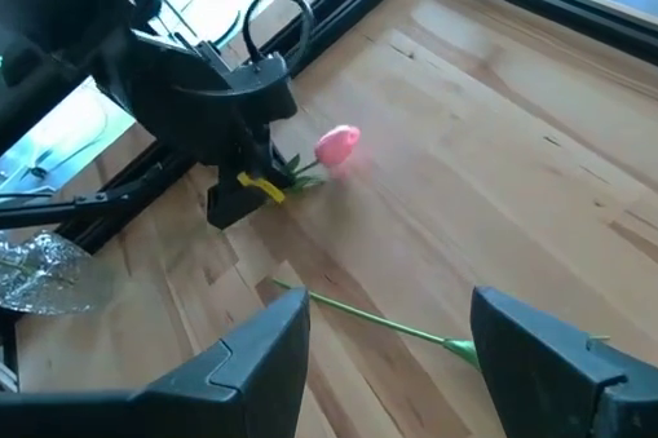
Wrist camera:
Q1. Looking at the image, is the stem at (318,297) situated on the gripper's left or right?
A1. Left

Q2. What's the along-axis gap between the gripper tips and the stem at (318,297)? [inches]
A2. 9.8 in

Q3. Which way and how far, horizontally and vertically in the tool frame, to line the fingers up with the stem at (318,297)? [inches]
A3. 1.9 in left and 5.4 in down

